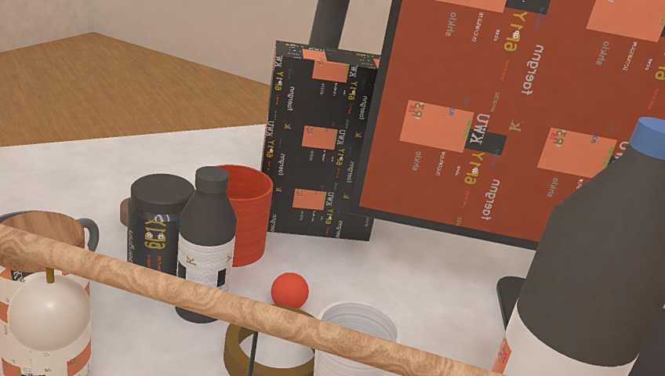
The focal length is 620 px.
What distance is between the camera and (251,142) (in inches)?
39.71

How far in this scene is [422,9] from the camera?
1.794 ft

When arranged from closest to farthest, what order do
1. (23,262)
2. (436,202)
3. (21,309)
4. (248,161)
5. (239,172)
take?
(21,309) < (23,262) < (436,202) < (239,172) < (248,161)

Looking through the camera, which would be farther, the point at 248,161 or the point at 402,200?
the point at 248,161

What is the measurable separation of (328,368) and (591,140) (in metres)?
0.327

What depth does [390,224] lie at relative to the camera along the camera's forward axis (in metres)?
0.845

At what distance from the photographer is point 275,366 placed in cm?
57.6

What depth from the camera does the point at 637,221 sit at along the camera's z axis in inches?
14.80

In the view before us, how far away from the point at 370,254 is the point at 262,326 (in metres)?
0.496

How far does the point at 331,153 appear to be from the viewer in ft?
2.400

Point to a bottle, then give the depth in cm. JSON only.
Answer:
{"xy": [207, 236], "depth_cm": 56.3}

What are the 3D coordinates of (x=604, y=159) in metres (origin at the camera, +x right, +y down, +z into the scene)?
(0.260, -0.027, 0.590)

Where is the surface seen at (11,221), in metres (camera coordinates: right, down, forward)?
(-0.245, 0.025, 0.471)

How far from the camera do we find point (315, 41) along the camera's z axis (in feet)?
3.001

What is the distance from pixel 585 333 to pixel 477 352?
0.821 ft

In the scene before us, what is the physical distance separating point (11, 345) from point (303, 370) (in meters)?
0.235

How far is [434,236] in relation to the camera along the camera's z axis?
836 millimetres

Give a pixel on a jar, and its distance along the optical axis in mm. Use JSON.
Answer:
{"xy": [156, 220], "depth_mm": 608}

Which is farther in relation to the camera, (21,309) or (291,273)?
(291,273)

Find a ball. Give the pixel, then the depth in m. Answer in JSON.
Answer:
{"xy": [49, 313], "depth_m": 0.302}
